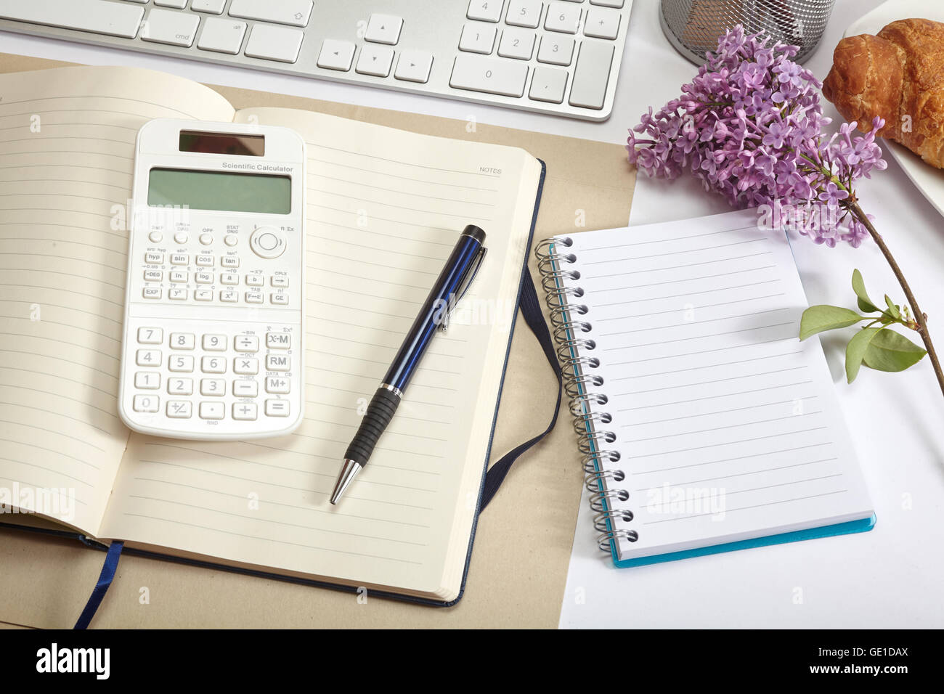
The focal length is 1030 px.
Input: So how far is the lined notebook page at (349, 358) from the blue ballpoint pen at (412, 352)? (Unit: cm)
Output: 2.9 cm.
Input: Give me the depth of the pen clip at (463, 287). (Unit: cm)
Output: 44.4 cm.
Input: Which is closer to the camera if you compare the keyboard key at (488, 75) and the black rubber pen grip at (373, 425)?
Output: The black rubber pen grip.
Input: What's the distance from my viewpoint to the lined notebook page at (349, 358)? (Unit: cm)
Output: 43.6 cm.
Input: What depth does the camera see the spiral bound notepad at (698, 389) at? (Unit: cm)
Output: 43.3 cm.
